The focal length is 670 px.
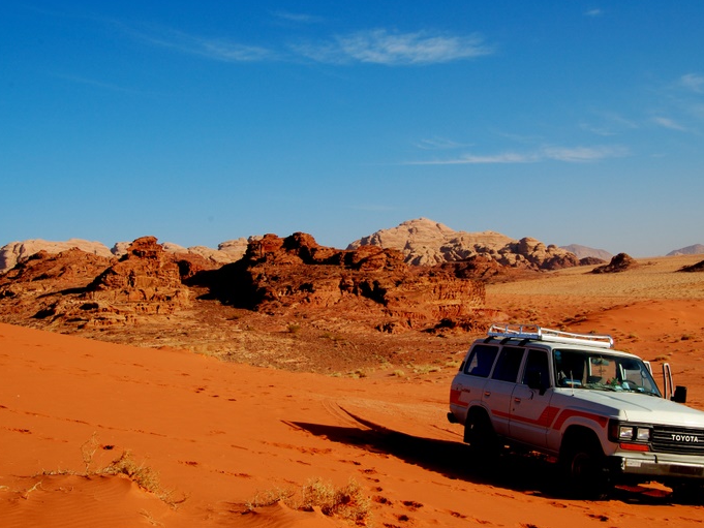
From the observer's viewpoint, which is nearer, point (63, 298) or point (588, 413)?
point (588, 413)

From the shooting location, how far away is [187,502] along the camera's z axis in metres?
6.38

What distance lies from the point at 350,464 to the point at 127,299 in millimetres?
32008

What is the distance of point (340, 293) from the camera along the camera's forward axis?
43.7 m

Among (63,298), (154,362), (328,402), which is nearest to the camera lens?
(328,402)

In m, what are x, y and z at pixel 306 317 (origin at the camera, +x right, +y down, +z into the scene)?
(-2.76, 3.27, 40.80)

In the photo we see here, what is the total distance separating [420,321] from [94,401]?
101 ft

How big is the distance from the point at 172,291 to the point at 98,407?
3007cm

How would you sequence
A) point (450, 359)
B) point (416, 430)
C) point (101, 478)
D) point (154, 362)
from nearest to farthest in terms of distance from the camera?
1. point (101, 478)
2. point (416, 430)
3. point (154, 362)
4. point (450, 359)

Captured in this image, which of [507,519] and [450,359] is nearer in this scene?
[507,519]

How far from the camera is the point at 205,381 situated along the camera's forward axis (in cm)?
1909

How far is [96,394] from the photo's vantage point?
45.0 ft

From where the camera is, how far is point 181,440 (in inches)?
403

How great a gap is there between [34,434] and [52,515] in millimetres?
4278

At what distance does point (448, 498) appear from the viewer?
845cm

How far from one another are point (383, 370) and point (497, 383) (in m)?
19.0

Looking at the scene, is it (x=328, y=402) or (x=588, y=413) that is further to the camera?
(x=328, y=402)

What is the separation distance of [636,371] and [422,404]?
1012 centimetres

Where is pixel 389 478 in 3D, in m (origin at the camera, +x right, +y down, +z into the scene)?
(0.51, 2.97, 9.26)

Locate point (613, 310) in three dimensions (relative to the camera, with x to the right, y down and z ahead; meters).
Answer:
(18.85, 3.36, 47.94)

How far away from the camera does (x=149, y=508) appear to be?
5.60 meters

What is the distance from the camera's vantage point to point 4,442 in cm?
818

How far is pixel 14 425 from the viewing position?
31.1ft
